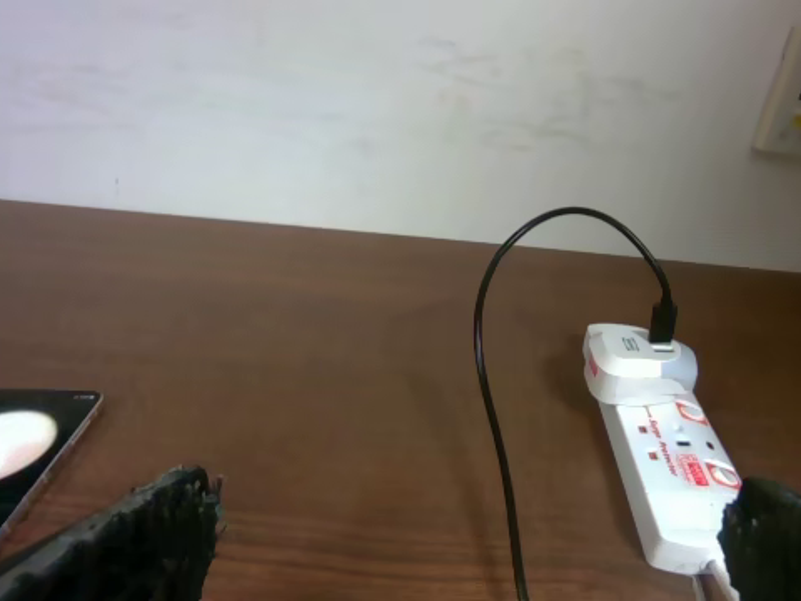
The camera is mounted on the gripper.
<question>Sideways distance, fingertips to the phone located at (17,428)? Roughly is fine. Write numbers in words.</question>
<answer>Twenty-six centimetres left.</answer>
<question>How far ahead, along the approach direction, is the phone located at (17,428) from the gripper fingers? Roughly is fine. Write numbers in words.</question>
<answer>Seventeen centimetres.</answer>
